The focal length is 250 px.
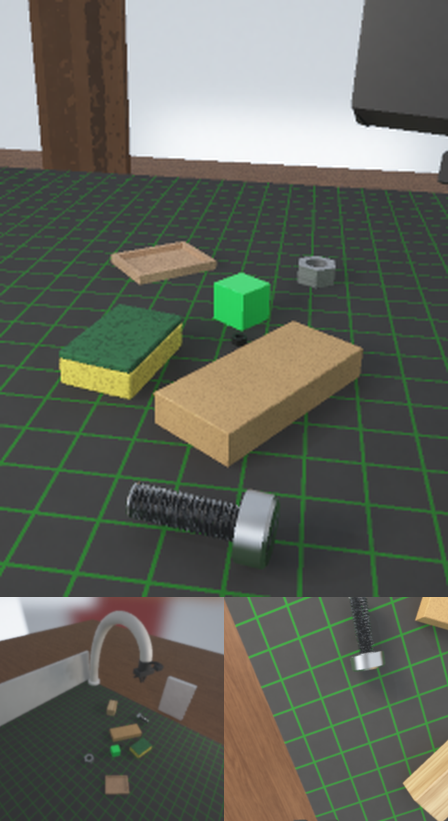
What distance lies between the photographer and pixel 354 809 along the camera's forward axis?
35.2 cm

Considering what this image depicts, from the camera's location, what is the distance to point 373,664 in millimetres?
279

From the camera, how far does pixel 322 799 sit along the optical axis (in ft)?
1.138

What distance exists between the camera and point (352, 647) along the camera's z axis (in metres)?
0.311

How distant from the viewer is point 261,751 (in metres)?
1.194

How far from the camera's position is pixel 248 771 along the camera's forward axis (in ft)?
3.969

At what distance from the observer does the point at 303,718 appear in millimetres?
324

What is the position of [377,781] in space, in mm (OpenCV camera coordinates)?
(56, 99, 346)

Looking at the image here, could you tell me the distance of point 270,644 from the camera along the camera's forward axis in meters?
0.305

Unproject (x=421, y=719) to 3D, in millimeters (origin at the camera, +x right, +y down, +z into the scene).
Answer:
(110, 14, 333)

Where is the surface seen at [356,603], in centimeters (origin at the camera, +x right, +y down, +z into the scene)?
(2.2, -11.3, 27.9)

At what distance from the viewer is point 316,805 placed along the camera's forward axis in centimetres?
34.8
